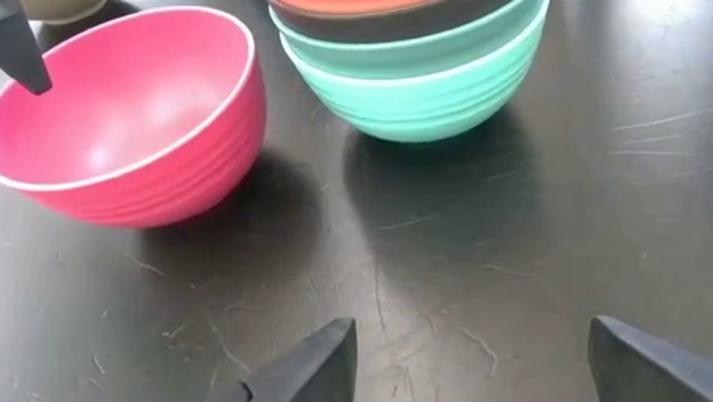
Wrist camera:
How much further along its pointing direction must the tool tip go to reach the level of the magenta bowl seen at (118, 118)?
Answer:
Approximately 20 centimetres
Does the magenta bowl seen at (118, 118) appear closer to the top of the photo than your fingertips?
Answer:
Yes
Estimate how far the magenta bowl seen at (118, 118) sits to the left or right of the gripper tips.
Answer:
20 centimetres left
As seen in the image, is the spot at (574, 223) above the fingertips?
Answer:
Yes
